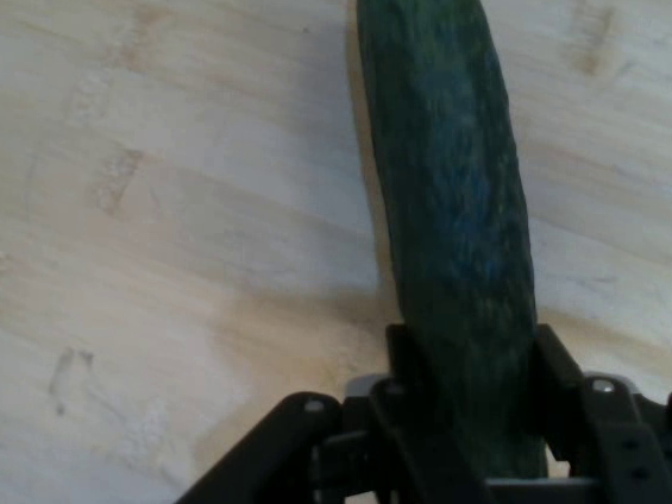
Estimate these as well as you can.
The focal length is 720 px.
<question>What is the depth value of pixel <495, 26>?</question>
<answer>Close to 25.2 centimeters.</answer>
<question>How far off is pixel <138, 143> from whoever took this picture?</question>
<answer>Approximately 25.9 centimeters.</answer>
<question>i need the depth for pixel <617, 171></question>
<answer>Depth: 24.1 centimeters.</answer>
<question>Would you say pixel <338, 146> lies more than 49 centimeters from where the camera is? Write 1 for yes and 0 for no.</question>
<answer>0</answer>
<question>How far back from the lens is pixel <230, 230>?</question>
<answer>Approximately 25.1 centimeters.</answer>
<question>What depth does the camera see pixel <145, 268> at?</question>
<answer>That's 25.2 centimeters.</answer>
